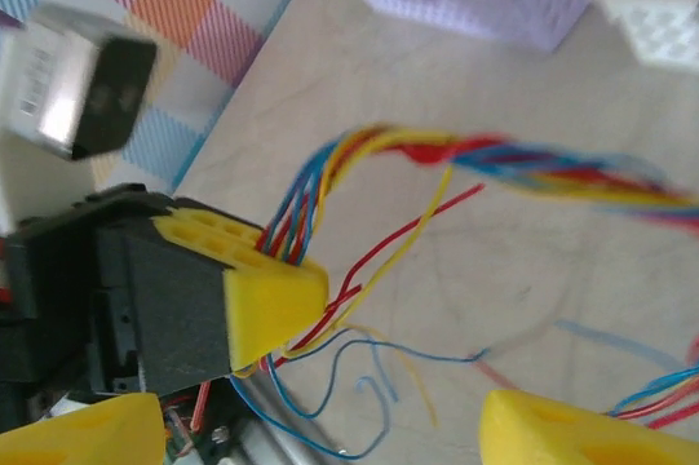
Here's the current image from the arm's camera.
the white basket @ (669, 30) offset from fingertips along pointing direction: 23 centimeters
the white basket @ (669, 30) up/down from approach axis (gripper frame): up: 5 centimeters
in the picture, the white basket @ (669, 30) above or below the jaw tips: above
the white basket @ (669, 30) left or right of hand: right
